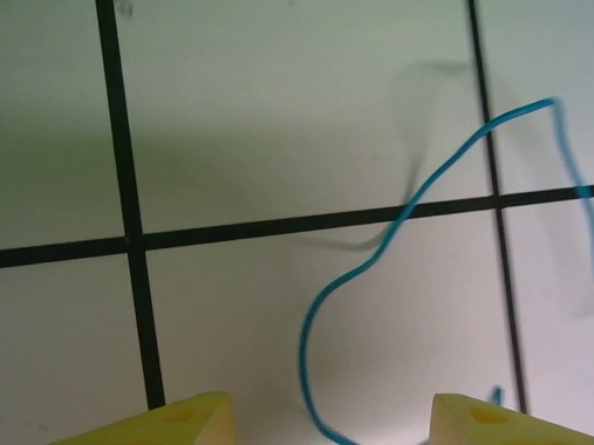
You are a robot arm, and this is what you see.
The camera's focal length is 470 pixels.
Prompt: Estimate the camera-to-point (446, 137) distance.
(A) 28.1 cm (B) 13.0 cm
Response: B

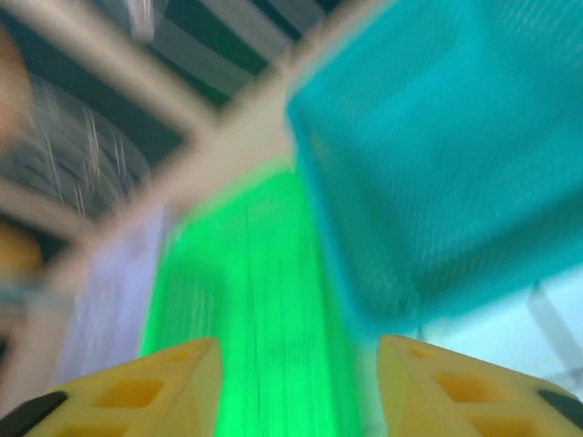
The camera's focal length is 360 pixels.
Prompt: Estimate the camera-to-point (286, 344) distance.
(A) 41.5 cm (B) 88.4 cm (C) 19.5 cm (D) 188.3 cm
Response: A

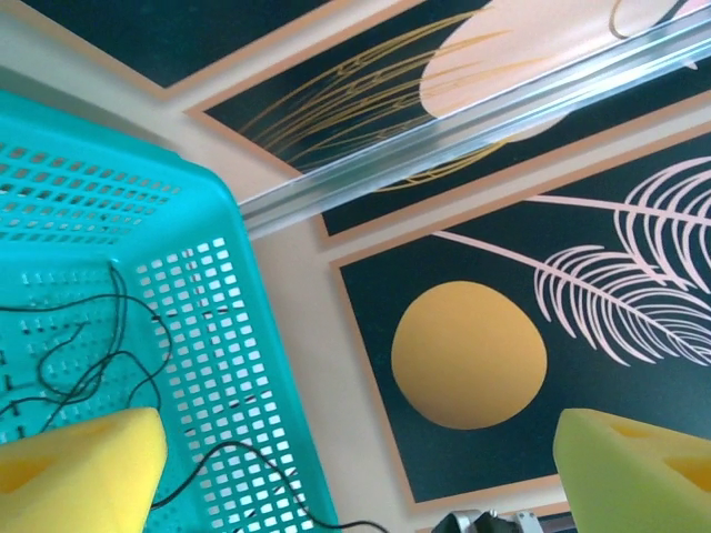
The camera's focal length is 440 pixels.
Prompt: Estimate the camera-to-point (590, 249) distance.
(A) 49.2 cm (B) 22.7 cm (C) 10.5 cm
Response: A

